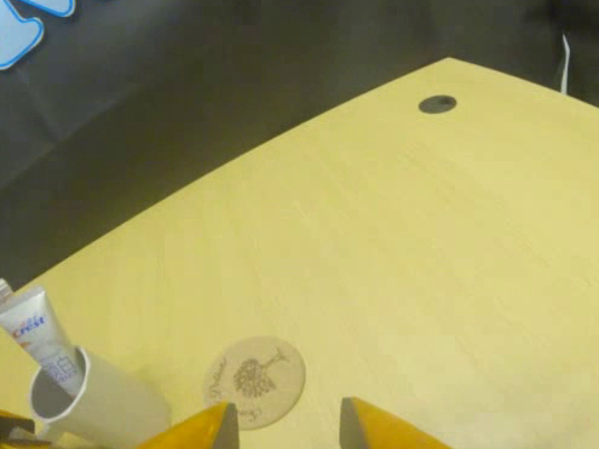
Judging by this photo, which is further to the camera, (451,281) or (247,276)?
(247,276)

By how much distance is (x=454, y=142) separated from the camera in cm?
44.5

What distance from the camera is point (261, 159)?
1.974ft

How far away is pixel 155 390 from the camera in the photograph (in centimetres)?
31.5

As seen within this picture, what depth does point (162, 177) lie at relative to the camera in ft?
2.065

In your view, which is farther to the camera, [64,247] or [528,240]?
[64,247]

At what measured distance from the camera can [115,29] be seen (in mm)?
460

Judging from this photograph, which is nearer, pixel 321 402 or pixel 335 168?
pixel 321 402

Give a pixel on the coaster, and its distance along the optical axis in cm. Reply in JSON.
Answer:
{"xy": [254, 381], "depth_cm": 28.8}

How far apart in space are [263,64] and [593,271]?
53.9cm

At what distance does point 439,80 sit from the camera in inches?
23.43

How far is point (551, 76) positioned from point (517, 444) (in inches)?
30.35

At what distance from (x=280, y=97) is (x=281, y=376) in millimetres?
492

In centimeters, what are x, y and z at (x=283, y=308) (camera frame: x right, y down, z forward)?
(-1.4, 8.7, 34.8)

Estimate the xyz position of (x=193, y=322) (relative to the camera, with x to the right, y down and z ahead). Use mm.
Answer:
(-109, 114, 376)

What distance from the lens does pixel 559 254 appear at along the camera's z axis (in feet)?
0.891

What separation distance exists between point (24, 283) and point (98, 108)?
461mm

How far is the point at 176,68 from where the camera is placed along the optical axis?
0.527 meters
